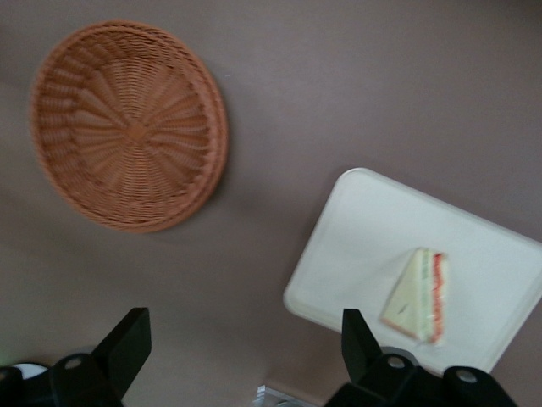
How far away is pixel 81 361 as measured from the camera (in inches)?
4.13

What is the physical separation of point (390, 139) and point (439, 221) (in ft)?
0.498

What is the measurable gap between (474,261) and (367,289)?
17.6cm

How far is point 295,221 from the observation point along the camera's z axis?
20.90 inches

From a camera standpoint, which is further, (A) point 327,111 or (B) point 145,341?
(A) point 327,111

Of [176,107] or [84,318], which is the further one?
[84,318]

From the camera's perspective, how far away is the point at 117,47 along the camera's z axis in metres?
0.462

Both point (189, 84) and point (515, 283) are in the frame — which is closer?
point (189, 84)

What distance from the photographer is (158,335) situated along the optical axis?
59.3 centimetres

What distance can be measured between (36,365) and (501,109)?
2.978 ft

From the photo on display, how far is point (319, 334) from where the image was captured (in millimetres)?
572

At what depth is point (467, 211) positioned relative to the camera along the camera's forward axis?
0.509m

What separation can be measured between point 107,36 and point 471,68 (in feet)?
1.672

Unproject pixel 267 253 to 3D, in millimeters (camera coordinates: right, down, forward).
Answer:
(-10, 76, 546)

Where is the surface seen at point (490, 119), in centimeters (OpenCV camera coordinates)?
(31.8, -12.9, 47.8)

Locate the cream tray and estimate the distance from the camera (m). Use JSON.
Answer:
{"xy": [364, 245], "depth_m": 0.531}

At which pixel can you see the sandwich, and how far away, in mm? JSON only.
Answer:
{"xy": [417, 295], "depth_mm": 517}

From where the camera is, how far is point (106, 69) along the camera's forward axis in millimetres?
486

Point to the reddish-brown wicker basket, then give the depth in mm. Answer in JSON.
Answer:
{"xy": [127, 127], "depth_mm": 502}

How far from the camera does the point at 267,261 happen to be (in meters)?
0.549
